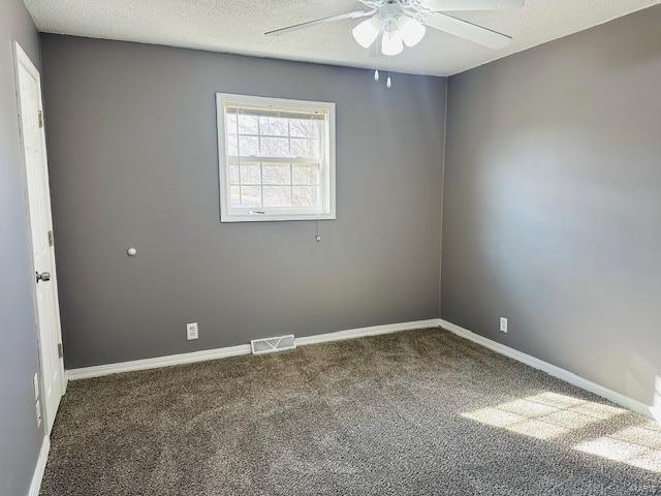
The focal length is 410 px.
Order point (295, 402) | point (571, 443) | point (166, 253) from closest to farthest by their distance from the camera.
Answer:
1. point (571, 443)
2. point (295, 402)
3. point (166, 253)

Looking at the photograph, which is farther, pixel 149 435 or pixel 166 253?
pixel 166 253

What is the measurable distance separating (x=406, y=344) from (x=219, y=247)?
1847mm

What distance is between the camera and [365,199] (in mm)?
3822

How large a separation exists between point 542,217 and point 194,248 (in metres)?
2.70

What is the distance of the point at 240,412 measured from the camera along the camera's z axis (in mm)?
2562

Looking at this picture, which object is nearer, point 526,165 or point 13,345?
point 13,345

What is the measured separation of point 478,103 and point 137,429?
3.57m

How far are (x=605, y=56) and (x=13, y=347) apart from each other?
142 inches

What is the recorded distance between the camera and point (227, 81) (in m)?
3.24

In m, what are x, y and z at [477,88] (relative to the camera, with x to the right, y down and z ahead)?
(1.29, -1.40, 3.62)

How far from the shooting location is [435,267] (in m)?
4.18

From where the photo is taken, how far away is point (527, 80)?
3150mm

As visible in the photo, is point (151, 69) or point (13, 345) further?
point (151, 69)

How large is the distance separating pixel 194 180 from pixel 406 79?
2134 mm

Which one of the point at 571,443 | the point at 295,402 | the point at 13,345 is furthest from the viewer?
the point at 295,402

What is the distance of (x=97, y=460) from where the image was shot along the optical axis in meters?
2.10

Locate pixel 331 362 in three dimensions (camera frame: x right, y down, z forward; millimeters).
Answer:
(4, 923, 3328)

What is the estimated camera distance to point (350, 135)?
369cm

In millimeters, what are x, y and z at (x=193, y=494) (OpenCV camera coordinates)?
(-616, 1108, 1852)

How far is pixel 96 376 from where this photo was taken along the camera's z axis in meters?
3.07

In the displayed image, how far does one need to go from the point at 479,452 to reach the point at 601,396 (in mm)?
1175

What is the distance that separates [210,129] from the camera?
3.22 meters
